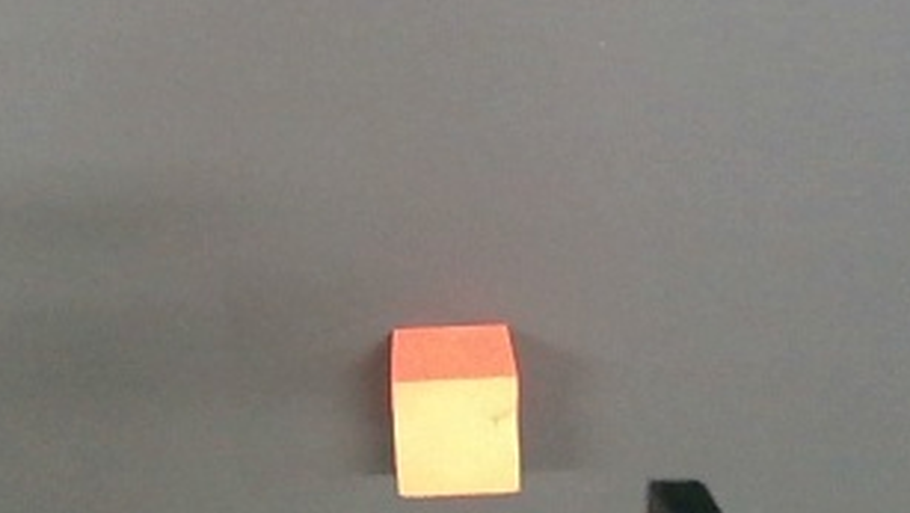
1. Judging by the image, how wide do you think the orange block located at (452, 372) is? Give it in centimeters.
6.0 centimeters.
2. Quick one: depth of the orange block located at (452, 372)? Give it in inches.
22.1 inches.
